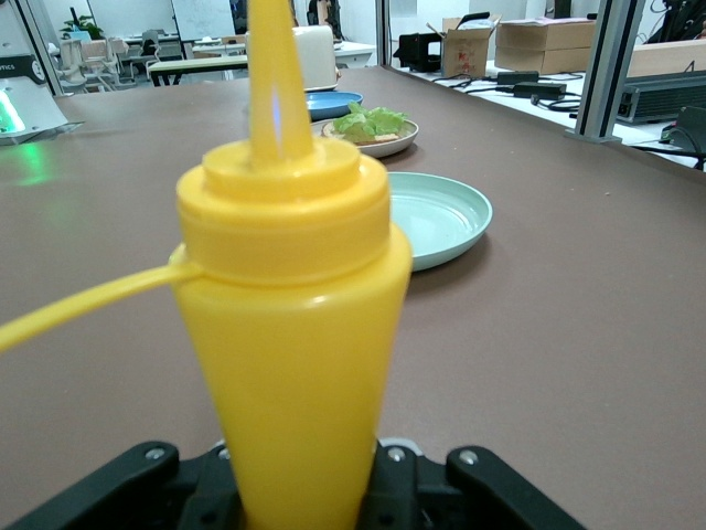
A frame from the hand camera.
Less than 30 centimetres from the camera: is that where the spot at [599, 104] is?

No

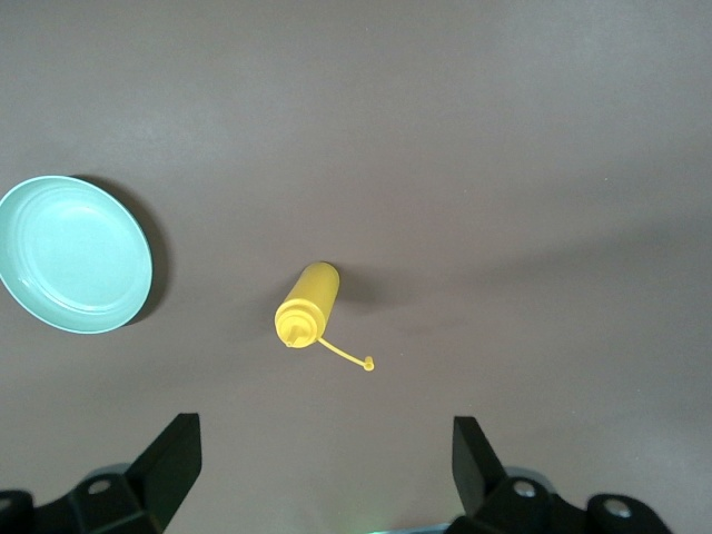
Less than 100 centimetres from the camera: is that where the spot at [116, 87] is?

Yes

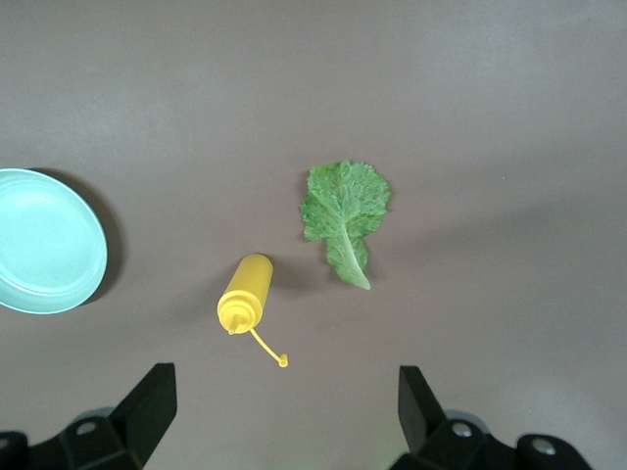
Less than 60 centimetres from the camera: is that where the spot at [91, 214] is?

Yes

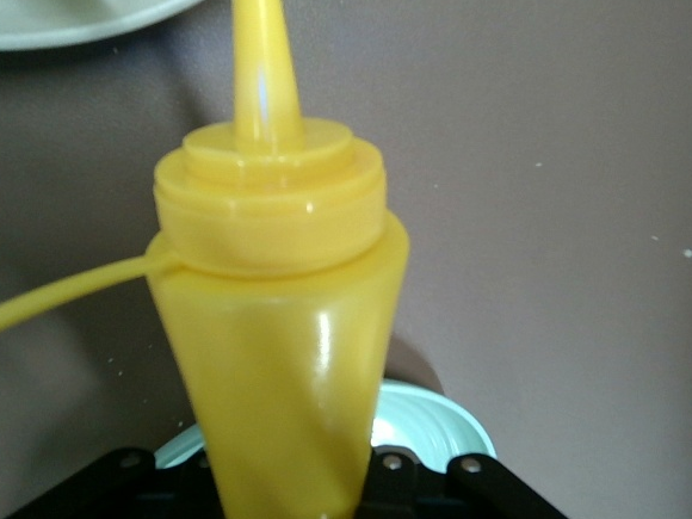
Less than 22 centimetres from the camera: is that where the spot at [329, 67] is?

Yes

